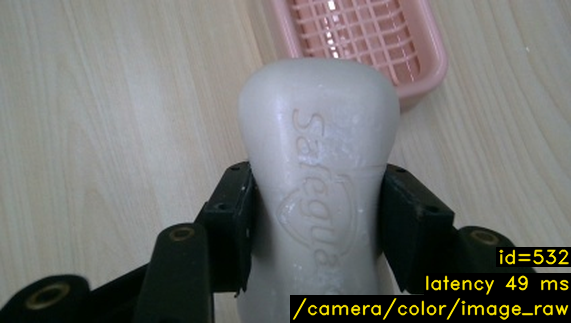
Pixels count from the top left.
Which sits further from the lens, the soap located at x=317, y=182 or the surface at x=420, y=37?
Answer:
the surface at x=420, y=37
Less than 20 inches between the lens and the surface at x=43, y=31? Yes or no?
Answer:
Yes
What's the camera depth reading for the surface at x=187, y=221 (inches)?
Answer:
I'd estimate 7.0 inches.
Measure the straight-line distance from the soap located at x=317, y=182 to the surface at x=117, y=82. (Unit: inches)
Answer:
Roughly 6.8 inches in a straight line.
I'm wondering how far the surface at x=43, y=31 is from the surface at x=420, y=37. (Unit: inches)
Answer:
The distance is about 9.4 inches.
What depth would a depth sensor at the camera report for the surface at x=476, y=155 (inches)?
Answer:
Somewhere near 7.4 inches.
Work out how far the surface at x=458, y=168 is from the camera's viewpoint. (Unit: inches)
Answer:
I'd say 7.3 inches.
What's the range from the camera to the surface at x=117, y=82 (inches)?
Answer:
7.4 inches or so.
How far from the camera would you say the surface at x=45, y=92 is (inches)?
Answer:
7.3 inches.
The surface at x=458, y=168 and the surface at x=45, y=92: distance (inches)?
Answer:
Approximately 10.6 inches.
